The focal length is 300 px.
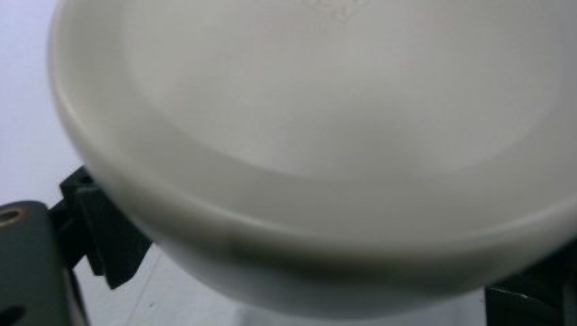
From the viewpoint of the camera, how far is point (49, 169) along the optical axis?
8.23 inches

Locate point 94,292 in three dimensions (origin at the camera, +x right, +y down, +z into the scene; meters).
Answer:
(-0.114, 0.076, 0.172)

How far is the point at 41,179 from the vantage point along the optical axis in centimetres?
20.5

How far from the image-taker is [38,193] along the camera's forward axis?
0.200 m

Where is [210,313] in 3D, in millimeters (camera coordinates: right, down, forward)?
(-45, 87, 170)

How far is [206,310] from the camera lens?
0.170m

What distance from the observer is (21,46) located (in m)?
0.266

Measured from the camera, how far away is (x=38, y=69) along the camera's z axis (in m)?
0.254

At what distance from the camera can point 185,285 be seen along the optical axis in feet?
0.579

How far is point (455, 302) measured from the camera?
0.589ft

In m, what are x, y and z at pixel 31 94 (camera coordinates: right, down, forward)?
(-0.211, -0.057, 0.240)

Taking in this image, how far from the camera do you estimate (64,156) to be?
0.703 ft
